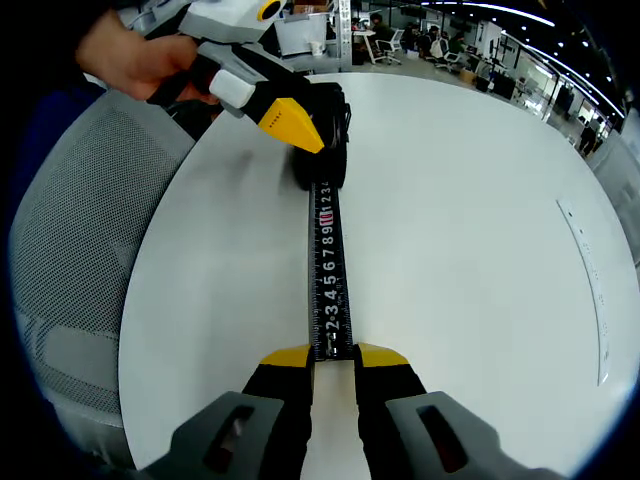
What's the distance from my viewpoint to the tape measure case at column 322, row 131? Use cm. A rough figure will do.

14 cm

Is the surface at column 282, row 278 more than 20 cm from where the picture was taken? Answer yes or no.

No

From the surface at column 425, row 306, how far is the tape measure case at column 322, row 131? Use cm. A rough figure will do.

15 cm

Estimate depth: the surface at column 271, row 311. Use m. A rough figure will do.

0.14 m

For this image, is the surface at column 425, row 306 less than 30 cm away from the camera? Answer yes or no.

Yes

